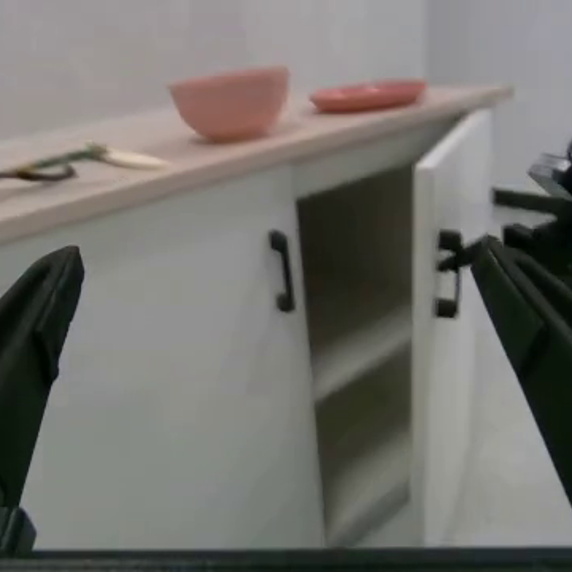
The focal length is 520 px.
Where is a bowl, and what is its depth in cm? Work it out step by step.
Location: (231, 104)
Endpoints: (180, 115), (286, 98)
Span in the image = √((286 − 180)² + (115 − 98)²) = 107 px
Actual span ≈ 12.7 cm
Distance = focal length × actual span / span in the image = 520 × 12.7 / 107 = 61.7 cm
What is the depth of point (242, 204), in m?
0.58
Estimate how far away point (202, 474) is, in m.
0.65
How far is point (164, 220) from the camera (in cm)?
52.9
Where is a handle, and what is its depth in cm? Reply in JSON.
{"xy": [275, 237], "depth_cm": 61.6}
